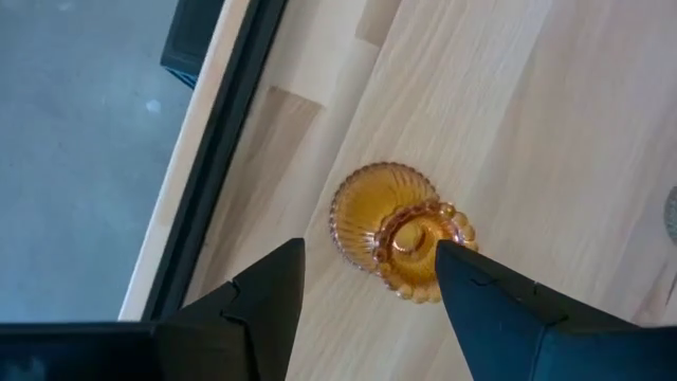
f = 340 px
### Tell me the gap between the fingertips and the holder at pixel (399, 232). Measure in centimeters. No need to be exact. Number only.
3

